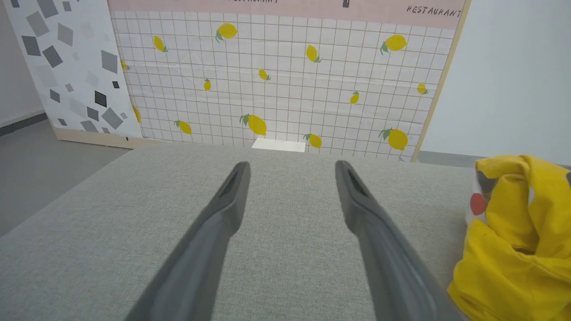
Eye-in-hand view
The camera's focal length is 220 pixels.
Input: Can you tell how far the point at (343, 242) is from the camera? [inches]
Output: Roughly 9 in.
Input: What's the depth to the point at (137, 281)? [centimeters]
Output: Roughly 19 cm.
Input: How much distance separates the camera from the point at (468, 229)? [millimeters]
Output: Roughly 205 mm.
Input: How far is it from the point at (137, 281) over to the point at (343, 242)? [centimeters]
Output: Roughly 20 cm.
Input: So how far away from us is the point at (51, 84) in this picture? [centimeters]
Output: Roughly 96 cm.
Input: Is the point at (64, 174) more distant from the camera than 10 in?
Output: Yes.
